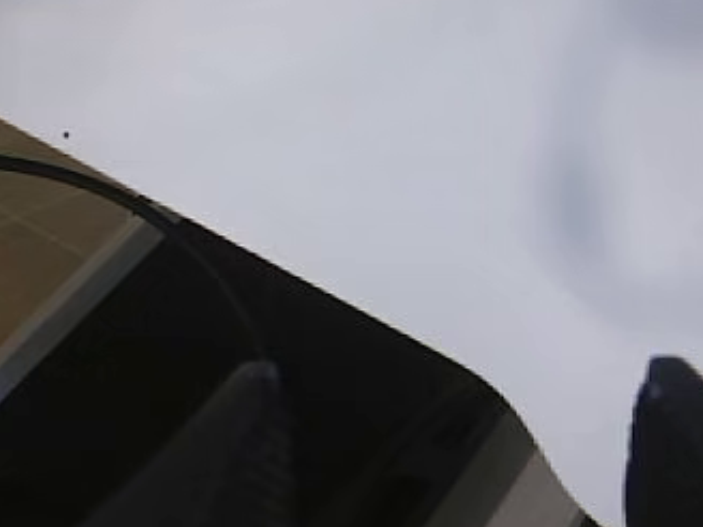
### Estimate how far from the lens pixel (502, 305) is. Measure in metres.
Pixel (502, 305) sits about 0.32 metres away.

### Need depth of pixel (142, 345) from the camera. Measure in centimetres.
I'd estimate 69 centimetres.

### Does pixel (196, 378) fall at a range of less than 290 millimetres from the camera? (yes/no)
no

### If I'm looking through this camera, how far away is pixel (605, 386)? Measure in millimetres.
The depth is 310 millimetres.

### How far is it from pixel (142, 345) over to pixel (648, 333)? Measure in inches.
I get 17 inches.

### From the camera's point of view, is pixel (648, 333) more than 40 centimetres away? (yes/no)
no

